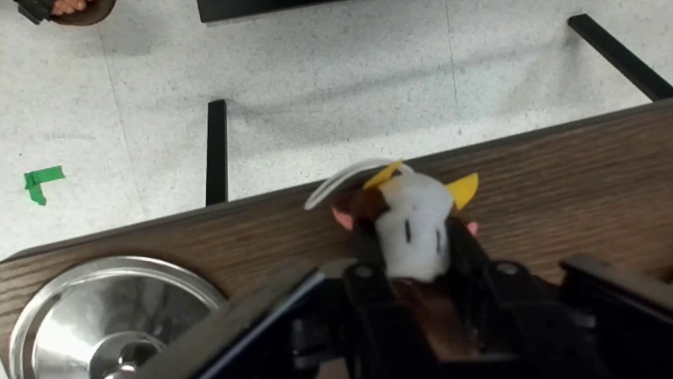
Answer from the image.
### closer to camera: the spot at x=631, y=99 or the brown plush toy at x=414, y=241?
the brown plush toy at x=414, y=241

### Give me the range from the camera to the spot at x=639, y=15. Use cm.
88.9 centimetres

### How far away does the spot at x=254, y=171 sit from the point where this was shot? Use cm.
93.4 centimetres

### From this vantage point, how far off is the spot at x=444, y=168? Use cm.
19.8 centimetres

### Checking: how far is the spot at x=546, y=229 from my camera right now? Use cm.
19.9 centimetres

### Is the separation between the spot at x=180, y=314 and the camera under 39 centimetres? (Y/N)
Y

